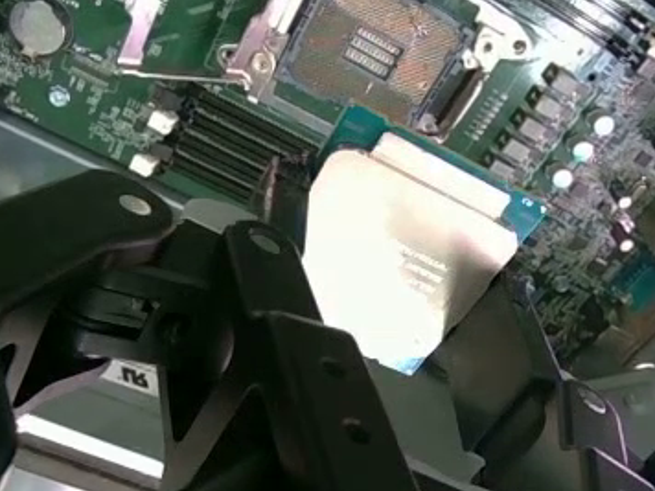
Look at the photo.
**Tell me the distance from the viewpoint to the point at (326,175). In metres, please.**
0.140 m

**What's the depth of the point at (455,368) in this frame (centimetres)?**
15.6 cm

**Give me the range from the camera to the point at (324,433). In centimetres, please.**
7.7 cm

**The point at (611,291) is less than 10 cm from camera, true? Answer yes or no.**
no

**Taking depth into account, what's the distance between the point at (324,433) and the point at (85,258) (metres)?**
0.039 m

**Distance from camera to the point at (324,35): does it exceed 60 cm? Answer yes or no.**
no

